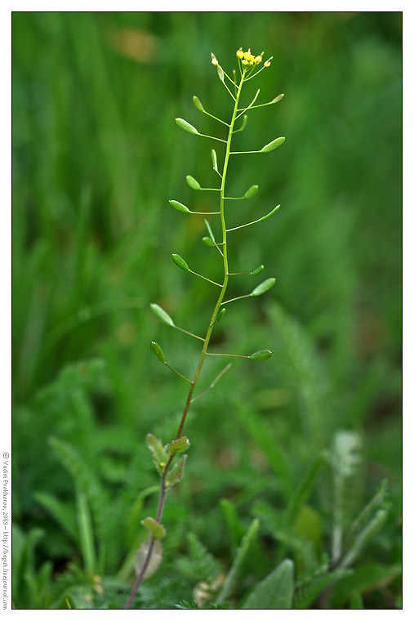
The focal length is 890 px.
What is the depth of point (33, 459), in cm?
30.2
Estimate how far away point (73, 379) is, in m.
0.289
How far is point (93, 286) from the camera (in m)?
0.327
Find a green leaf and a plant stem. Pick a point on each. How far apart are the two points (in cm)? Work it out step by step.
Green leaf: at (238, 560), depth ≈ 25.1 cm
Plant stem: at (207, 335), depth ≈ 23.4 cm
Gap in the image plane ≈ 6.5 cm
Depth gap = 25.1 - 23.4 = 1.7 cm
Total distance = √(gap in the image plane² + depth gap²) = √(6.5² + 1.7²) = 6.7 cm
